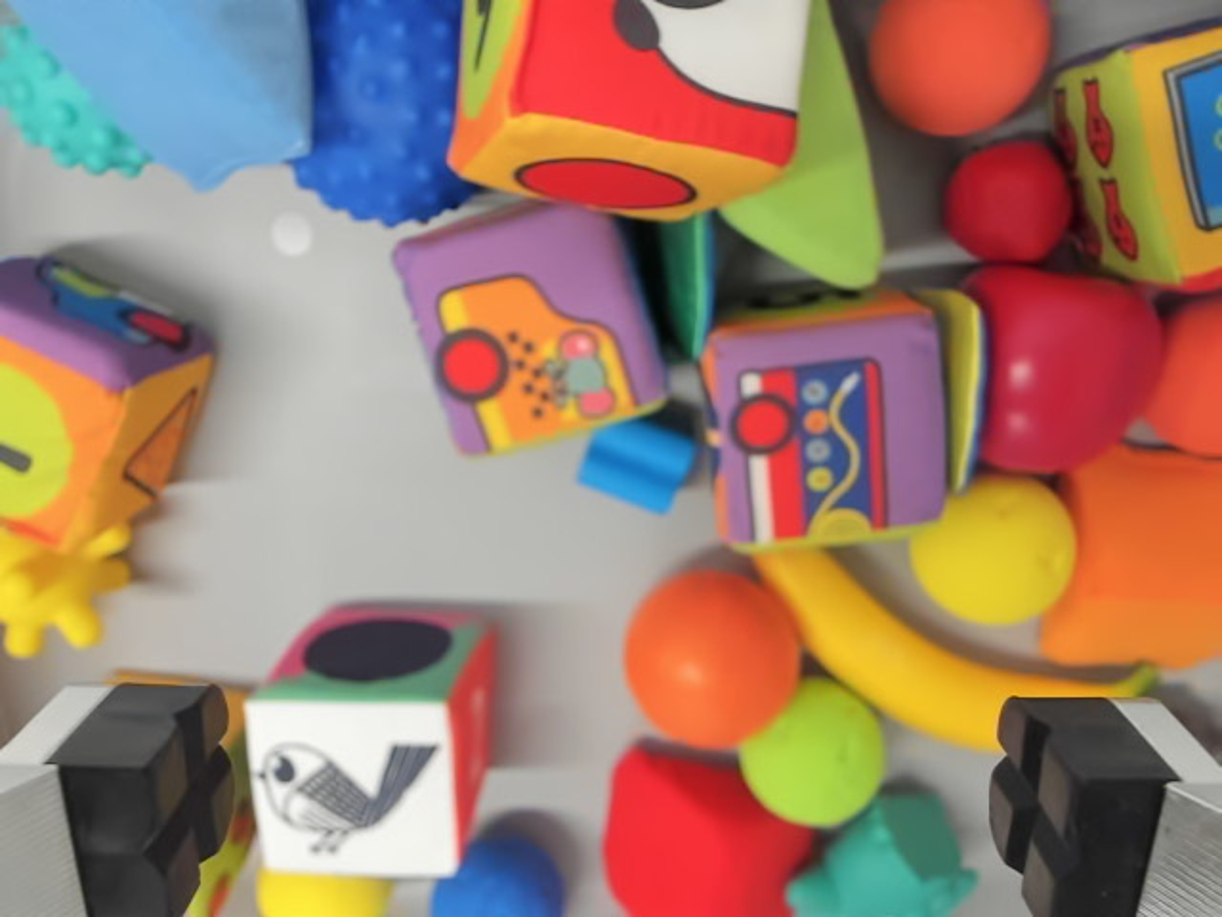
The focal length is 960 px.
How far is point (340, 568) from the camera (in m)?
0.440
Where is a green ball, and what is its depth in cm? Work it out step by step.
Position in the image: (814, 751)
Edges: (770, 811), (868, 706)
Size in pixels = √((868 - 770)² + (811 - 706)²) = 144 px
Actual size ≈ 6.0 cm
Depth = focal length · actual size / size in pixels = 960 · 6.0 / 144 = 40.0 cm
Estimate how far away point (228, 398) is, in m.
0.420
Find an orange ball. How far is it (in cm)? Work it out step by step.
Position in the image: (711, 656)
Edges: (623, 659), (800, 659)
Size in pixels = 800 - 623 = 177 px
Actual size ≈ 7.2 cm
Depth = focal length · actual size / size in pixels = 960 · 7.2 / 177 = 39.1 cm
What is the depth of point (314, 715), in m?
0.369
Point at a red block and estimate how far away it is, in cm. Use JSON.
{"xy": [697, 841], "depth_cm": 41.8}
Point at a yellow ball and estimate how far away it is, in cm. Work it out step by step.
Position in the image: (993, 551)
Edges: (943, 607), (1058, 499)
Size in pixels = √((1058 - 943)² + (607 - 499)²) = 158 px
Actual size ≈ 6.1 cm
Depth = focal length · actual size / size in pixels = 960 · 6.1 / 158 = 37.1 cm
